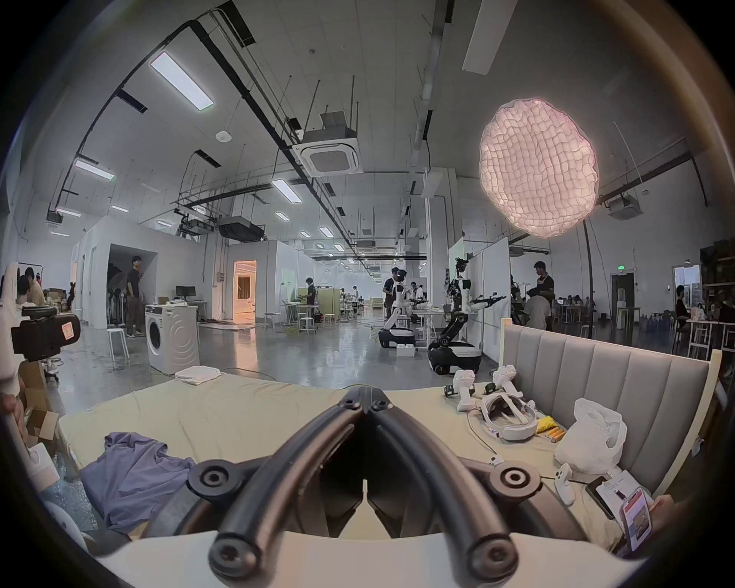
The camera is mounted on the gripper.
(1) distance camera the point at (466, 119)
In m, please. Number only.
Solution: 3.63
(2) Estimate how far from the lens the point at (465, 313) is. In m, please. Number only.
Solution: 2.62
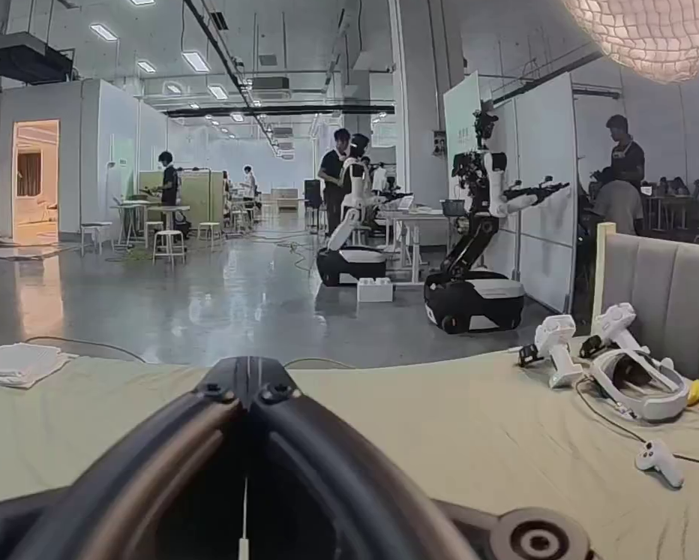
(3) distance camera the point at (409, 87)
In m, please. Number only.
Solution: 5.83
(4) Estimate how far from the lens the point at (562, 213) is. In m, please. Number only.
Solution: 2.96
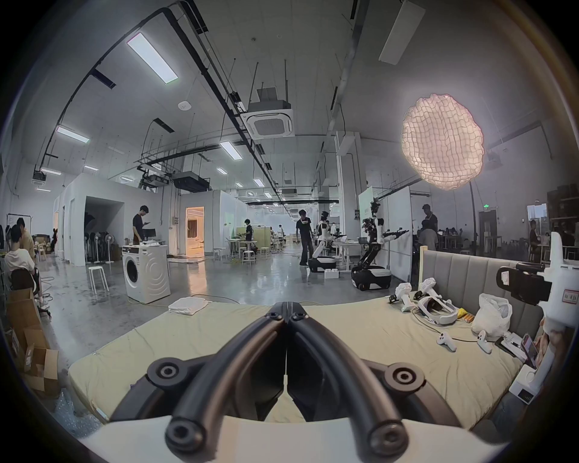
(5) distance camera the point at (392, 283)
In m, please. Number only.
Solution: 2.77
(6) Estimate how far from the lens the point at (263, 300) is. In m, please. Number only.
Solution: 2.50
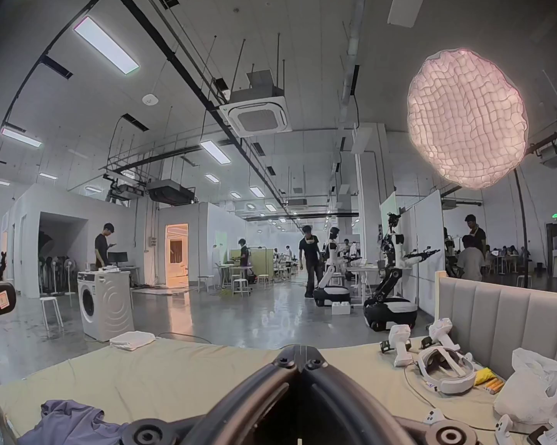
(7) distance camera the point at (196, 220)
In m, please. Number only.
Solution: 7.26
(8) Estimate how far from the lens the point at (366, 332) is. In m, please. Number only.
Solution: 2.33
